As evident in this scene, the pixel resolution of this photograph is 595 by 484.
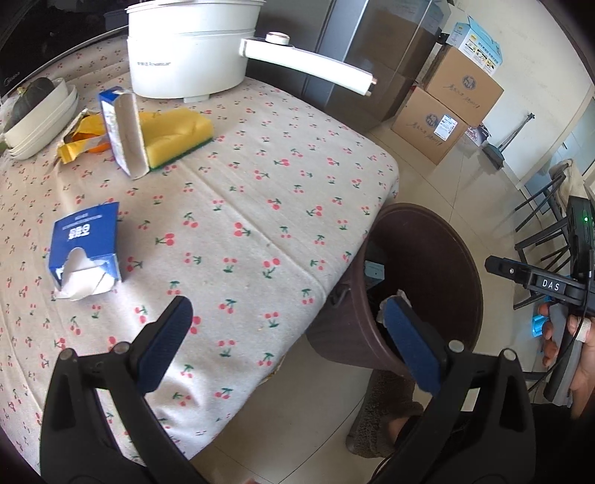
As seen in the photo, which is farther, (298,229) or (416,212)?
(416,212)

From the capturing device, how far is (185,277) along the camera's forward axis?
0.162 metres

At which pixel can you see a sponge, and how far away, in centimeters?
(174, 135), 20.4 centimeters

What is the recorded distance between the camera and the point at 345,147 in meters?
0.304

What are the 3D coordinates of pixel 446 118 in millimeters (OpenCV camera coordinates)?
(767, -561, 804)

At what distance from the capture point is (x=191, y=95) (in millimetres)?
284

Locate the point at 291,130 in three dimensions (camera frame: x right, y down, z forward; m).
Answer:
(0.005, -0.147, 0.300)

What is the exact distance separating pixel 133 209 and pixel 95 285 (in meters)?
0.080

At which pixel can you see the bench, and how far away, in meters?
(260, 208), 0.212 meters

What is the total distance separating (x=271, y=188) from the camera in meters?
0.231

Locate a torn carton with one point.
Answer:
[84,245]

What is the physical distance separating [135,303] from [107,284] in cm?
3.7

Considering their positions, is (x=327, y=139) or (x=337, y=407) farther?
(x=337, y=407)

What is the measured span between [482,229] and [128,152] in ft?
4.436

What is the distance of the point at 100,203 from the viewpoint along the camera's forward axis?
174mm

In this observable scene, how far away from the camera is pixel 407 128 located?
97.3 centimetres

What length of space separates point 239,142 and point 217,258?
0.157 meters

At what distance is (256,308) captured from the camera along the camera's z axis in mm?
163

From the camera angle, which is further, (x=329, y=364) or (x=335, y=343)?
(x=329, y=364)

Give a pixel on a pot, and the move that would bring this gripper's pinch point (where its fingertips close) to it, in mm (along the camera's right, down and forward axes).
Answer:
(189, 48), offset (-134, -288, 84)

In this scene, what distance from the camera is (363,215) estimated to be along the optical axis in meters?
0.238
